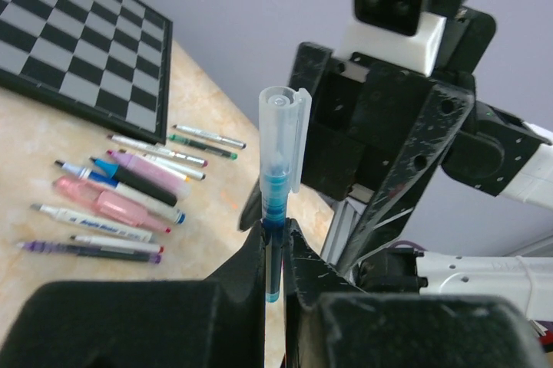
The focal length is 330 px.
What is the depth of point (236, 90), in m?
0.680
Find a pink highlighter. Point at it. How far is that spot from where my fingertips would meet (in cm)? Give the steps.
Where the fingertips would meet: pixel (277, 227), depth ≈ 14.9 cm
Pink highlighter: pixel (87, 193), depth ≈ 32.0 cm
Ahead = object depth - fingertip depth = 32.0 - 14.9 = 17.1 cm
Right of the fingertips ≈ -18.4 cm
Down from the fingertips ≈ -1.0 cm
Total distance = √(ahead² + right² + down²) = √(17.1² + (-18.4)² + (-1.0)²) = 25.1 cm
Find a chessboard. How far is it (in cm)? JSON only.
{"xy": [76, 53], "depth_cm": 39.6}
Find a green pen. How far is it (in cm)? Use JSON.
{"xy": [189, 142], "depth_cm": 47.3}
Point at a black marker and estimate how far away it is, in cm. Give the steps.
Pixel: (114, 170)
Edges: (90, 159), (176, 200)
Size in the image = √((176 - 90)² + (200 - 159)²) = 95 px
True size ≈ 9.9 cm
Depth = focal length × true size / size in the image = 330 × 9.9 / 95 = 34.4 cm
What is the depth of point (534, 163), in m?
0.261
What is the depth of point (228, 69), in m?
0.666
